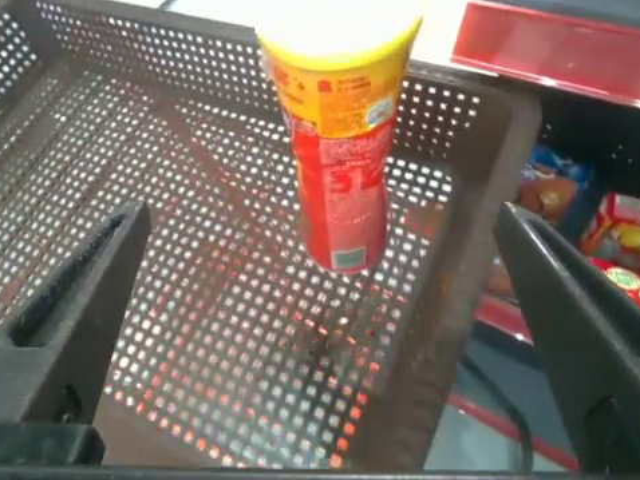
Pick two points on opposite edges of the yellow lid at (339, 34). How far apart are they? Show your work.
Real size ≈ 5.5 cm
Opposite edges: (257, 34), (415, 34)
Size in pixels = 415 - 257 = 158 px
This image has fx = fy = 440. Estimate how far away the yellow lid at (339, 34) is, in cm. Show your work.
Depth = focal length * real size / size in pixels = 440 * 5.5 / 158 = 15.3 cm
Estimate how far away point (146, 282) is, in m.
0.37
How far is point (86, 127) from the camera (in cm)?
44.3
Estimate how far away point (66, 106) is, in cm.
45.8
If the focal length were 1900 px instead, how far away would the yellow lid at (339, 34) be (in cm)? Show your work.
Depth = focal length * real size / size in pixels = 1900 * 5.5 / 158 = 66.1 cm
